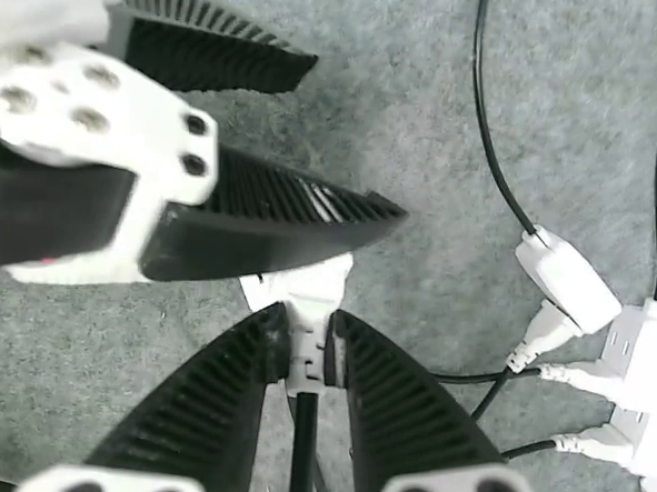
1. please estimate depth for the white two-prong plug @ (305, 348)
(Unit: inches) Leave out the unit.
5.0
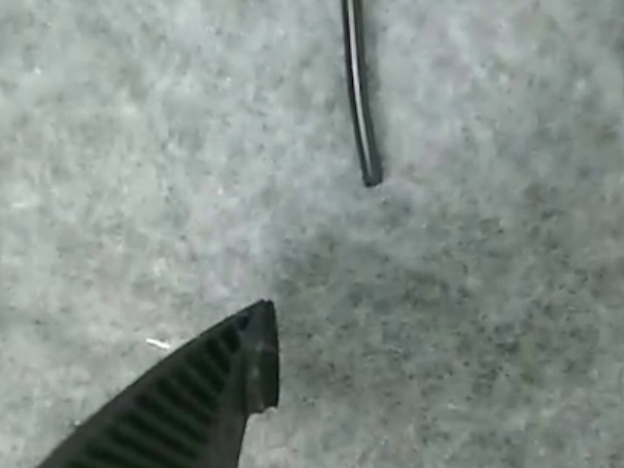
2. please estimate depth for the surface at (283, 121)
(Unit: inches) Leave out the unit.
4.8
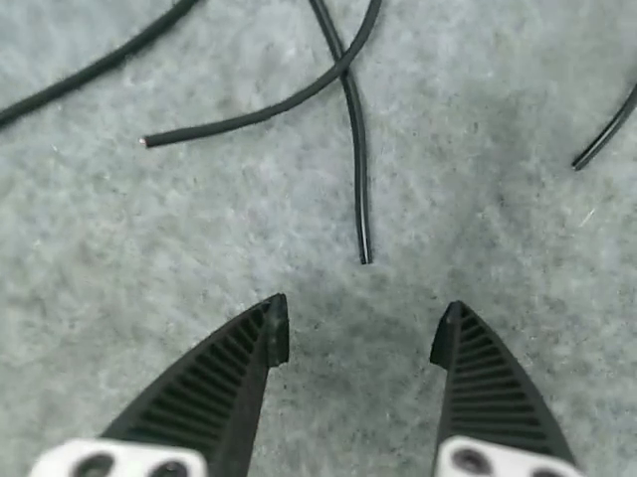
3. please estimate depth for the black lead @ (359, 190)
(Unit: inches) Leave out the unit.
5.5
